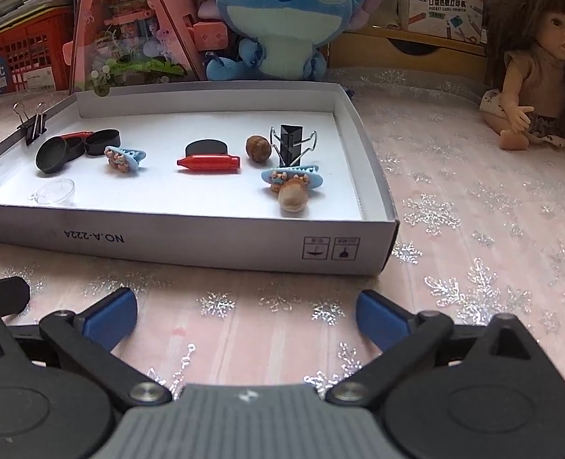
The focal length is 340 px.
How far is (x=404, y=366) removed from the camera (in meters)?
0.07

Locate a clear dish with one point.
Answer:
[55, 192]

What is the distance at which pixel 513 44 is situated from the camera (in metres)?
0.31

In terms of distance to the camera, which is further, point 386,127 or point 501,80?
point 501,80

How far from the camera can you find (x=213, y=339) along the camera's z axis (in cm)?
14.5

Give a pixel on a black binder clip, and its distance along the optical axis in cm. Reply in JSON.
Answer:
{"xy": [291, 141], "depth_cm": 23.0}

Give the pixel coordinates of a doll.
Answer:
[542,65]

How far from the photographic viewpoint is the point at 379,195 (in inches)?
7.33

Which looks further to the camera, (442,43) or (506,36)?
(442,43)

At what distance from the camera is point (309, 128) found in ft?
1.01

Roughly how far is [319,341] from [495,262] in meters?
0.12

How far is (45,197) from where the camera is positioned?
0.21 metres

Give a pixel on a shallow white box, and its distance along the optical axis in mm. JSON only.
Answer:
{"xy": [169, 238], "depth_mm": 162}

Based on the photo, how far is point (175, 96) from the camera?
0.33 metres

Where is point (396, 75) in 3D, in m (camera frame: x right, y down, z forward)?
(0.155, -0.200, 0.410)

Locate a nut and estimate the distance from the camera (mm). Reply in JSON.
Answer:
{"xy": [258, 148], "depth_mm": 249}

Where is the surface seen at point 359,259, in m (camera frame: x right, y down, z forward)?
(0.038, 0.015, 0.167)

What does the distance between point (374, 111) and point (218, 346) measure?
0.996 ft

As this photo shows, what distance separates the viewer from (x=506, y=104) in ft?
1.06

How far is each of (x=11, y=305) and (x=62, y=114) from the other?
0.901 ft

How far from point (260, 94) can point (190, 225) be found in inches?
8.81

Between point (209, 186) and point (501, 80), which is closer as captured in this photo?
point (209, 186)

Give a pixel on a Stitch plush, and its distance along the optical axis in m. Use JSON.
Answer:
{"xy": [282, 4], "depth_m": 0.289}
